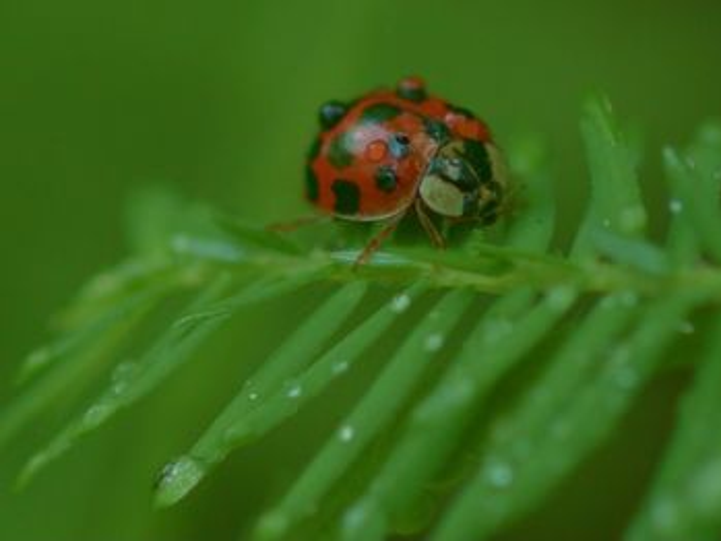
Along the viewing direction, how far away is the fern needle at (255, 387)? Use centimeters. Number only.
8.3
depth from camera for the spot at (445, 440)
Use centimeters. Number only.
7.8
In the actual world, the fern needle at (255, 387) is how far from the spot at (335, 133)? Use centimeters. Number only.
1.9
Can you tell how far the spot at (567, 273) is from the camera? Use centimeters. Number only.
8.1
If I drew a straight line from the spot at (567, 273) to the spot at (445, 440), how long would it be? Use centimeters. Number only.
0.7
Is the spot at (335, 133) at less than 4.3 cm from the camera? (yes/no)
no
